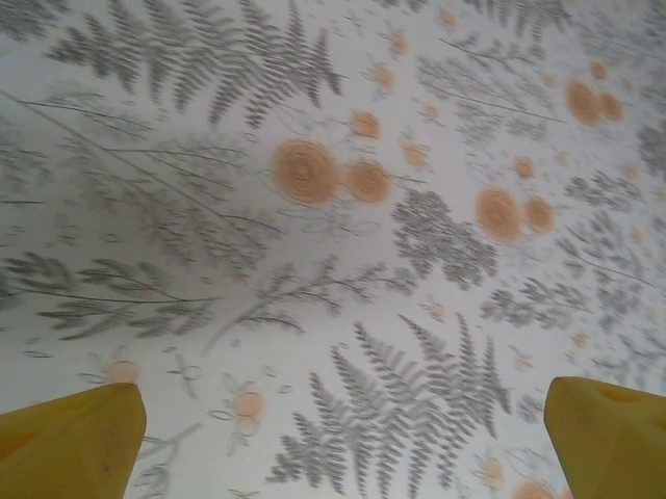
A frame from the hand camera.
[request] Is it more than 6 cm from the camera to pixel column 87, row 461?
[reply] yes
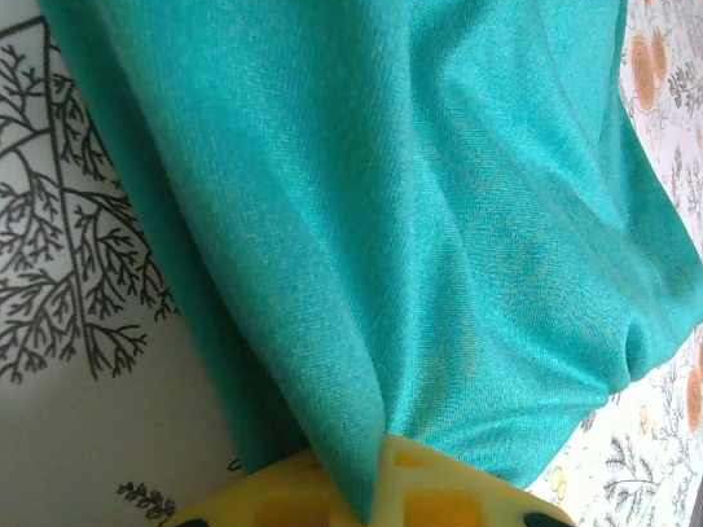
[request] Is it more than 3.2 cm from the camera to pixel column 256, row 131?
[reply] yes
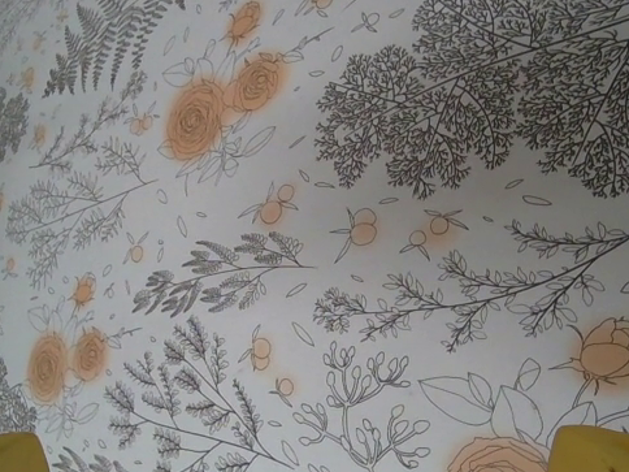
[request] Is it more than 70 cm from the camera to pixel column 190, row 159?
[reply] no
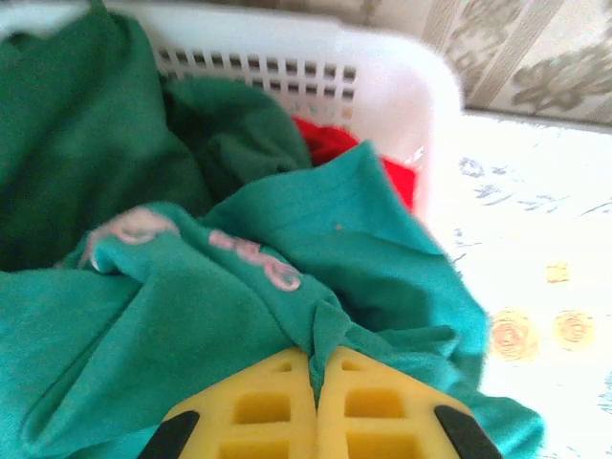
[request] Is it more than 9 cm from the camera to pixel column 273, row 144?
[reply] yes
